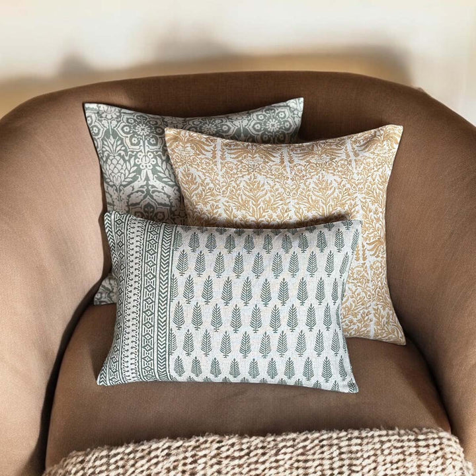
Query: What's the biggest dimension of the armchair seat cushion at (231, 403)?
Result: Around 0.67 m
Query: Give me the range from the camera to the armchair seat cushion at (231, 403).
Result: Around 1.42 m
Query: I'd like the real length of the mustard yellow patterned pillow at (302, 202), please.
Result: Around 0.46 m
